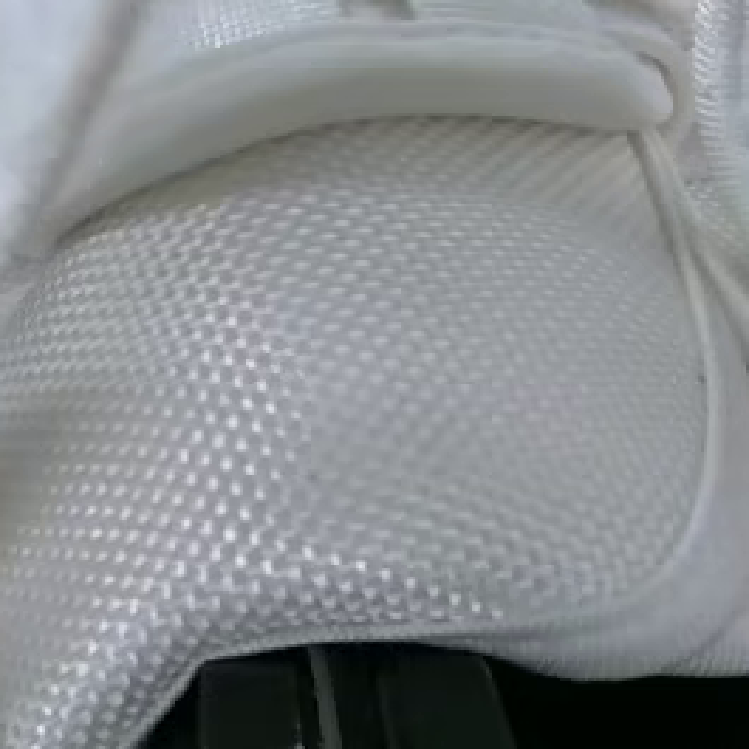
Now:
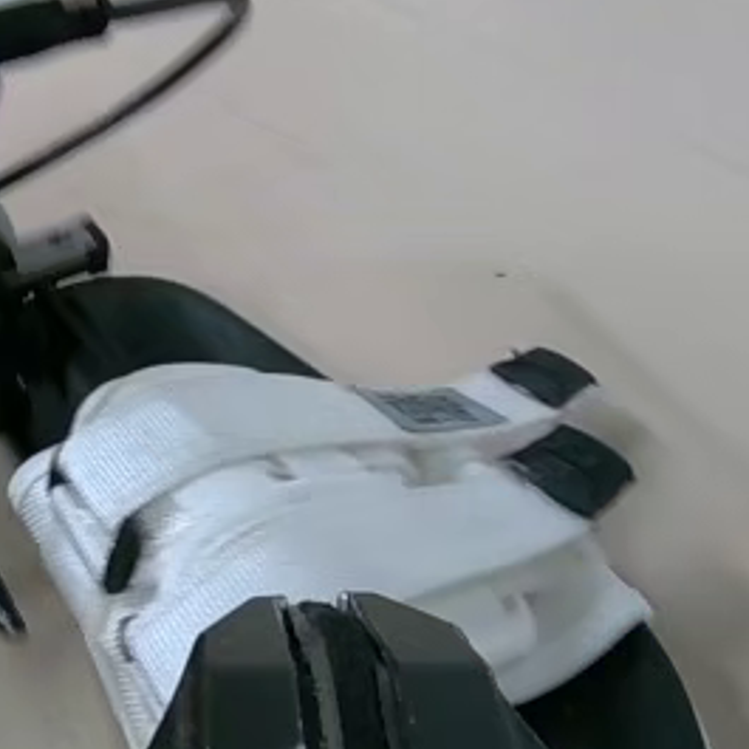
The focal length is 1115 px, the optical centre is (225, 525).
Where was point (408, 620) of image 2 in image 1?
on the gripper
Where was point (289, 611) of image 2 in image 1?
on the gripper
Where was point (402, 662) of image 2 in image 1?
on the gripper
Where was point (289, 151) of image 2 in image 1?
out of view
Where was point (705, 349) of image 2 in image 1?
out of view
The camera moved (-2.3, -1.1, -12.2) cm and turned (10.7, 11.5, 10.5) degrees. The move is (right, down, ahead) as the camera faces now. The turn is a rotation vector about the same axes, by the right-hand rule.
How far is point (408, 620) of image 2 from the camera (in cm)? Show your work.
Same point in image 1: it moves with the camera, so can't triangulate
Estimated depth ≈ 8.3 cm
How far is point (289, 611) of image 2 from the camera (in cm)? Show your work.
Same point in image 1: it moves with the camera, so can't triangulate
Estimated depth ≈ 8.1 cm
